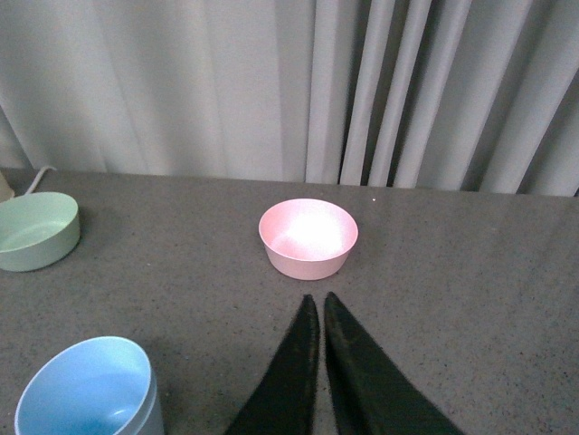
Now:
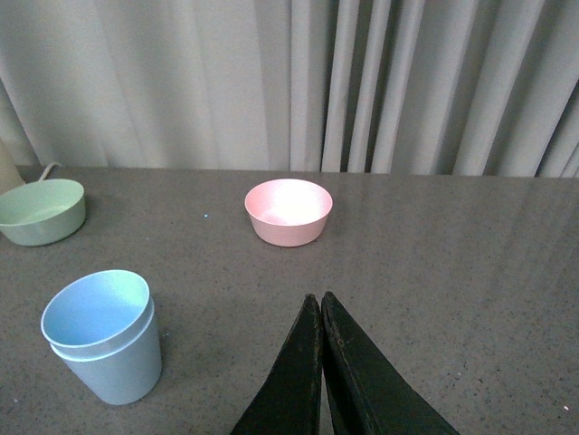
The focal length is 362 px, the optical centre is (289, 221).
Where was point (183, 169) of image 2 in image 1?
[188, 178]
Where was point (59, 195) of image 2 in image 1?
[50, 211]
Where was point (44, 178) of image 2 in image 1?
[35, 187]
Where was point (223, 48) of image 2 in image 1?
[236, 47]
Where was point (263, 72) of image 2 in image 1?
[281, 75]
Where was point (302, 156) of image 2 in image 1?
[320, 166]
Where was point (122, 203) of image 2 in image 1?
[121, 218]
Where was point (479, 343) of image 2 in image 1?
[533, 416]
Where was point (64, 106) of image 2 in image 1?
[58, 106]
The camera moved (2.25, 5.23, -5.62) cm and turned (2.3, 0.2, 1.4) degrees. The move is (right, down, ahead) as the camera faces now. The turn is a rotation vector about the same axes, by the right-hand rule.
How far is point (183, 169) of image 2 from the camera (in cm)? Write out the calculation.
Match in image 1: (188, 178)
Lens distortion: small
With the camera's turn undone = (188, 178) rotated by (-2.3, -0.2, -1.4) degrees = (186, 195)
Shift in y = 195 − 169 = 26 px
Pixels from centre = 195 − 221 = -26 px
Depth = (focal length × move down − pixels from centre × move ahead) ÷ shift = (362 × 5.23 − (-26) × (-5.62)) ÷ 26 = (1893.26 − 146.12) ÷ 26 = 1747.14 ÷ 26 = 67.2 cm
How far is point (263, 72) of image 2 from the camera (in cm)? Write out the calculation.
Match in image 1: (281, 75)
Lens distortion: small
With the camera's turn undone = (281, 75) rotated by (-2.3, -0.2, -1.4) degrees = (277, 92)
Shift in y = 92 − 72 = 20 px
Pixels from centre = 92 − 221 = -129 px
Depth = (focal length × move down − pixels from centre × move ahead) ÷ shift = (362 × 5.23 − (-129) × (-5.62)) ÷ 20 = (1893.26 − 724.98) ÷ 20 = 1168.28 ÷ 20 = 58.4 cm
